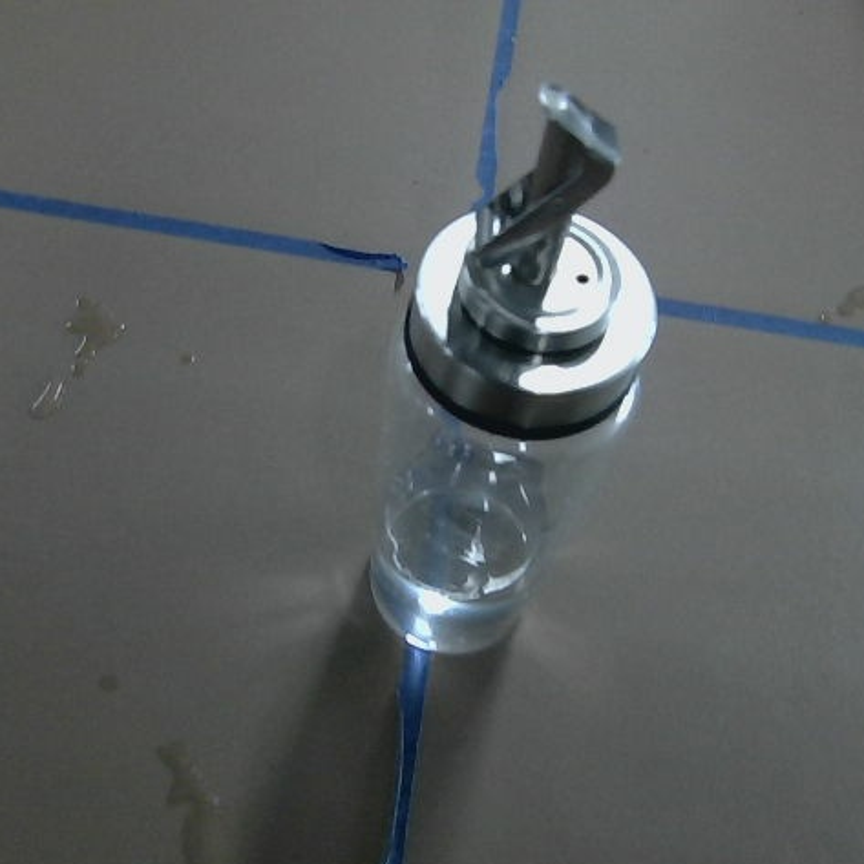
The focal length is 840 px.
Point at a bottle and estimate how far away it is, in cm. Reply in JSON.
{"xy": [523, 346], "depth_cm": 16.9}
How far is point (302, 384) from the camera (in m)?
0.352
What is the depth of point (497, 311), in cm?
16.5
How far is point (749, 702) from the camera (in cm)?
30.7
